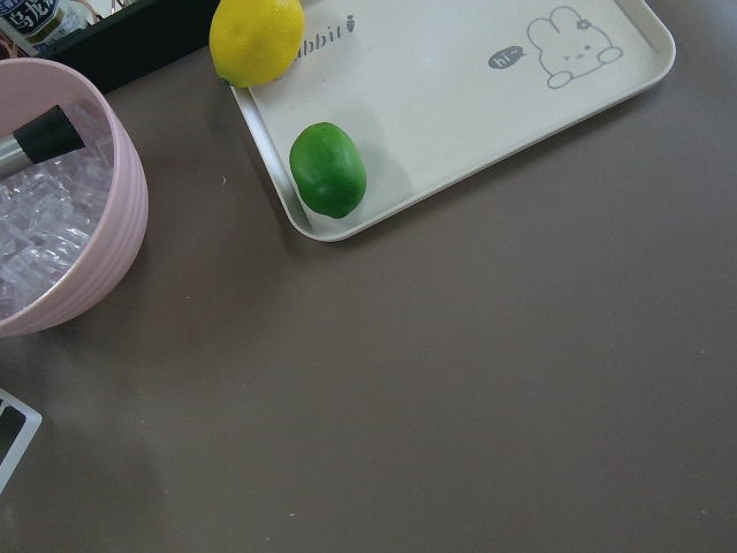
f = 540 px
Input: Would you say the spot at x=105, y=403 is behind the pink ribbed bowl near x=104, y=243, depth-wise, from the camera's view?
A. No
B. Yes
Output: B
Input: Estimate the camera's range to the spot at x=62, y=78.
A. 92.0 centimetres
B. 36.1 centimetres
C. 57.6 centimetres
Output: B
Input: Please tell me the depth of the spot at x=377, y=218 as seen from the camera.
A. 26.2 centimetres
B. 38.5 centimetres
Output: B
